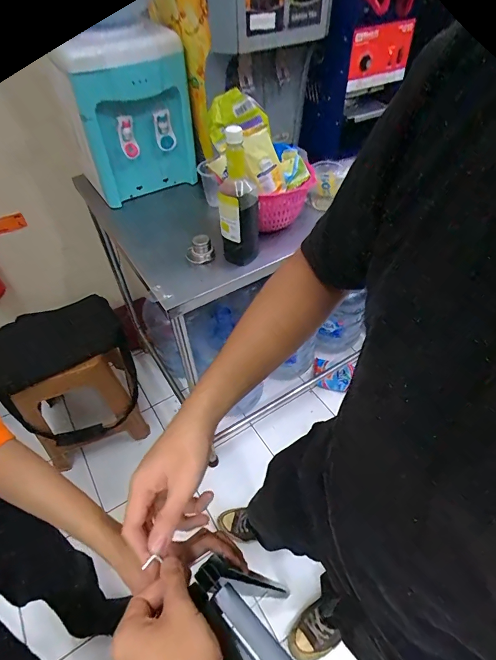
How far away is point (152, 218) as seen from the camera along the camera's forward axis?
1.09 m

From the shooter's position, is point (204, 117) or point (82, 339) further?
point (82, 339)

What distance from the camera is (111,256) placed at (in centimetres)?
124.6

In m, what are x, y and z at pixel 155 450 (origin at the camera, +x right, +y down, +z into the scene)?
(-0.096, 0.125, 0.385)

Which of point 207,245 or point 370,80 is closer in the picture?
point 207,245

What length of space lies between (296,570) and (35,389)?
0.88 m

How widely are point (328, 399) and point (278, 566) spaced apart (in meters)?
0.61

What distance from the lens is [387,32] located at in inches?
33.64

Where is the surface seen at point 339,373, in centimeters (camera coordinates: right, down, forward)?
(36.1, 17.1, 147.0)

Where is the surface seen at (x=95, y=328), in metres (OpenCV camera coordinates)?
(-0.550, -0.005, 1.341)

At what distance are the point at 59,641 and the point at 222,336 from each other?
104.5 cm

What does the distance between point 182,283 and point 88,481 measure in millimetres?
937

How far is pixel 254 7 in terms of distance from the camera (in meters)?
0.71

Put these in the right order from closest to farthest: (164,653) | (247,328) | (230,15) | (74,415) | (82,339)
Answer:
(164,653) < (247,328) < (230,15) < (74,415) < (82,339)

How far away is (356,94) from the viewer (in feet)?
3.02

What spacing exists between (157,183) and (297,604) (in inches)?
47.12

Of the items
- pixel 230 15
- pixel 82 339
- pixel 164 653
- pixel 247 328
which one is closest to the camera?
pixel 164 653

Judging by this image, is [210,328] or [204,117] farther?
[210,328]

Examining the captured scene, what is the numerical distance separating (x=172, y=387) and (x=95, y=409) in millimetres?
357

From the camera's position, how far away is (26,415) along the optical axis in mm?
1071

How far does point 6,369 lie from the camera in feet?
3.94

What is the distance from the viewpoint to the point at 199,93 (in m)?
0.90

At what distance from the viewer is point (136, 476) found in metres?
0.38
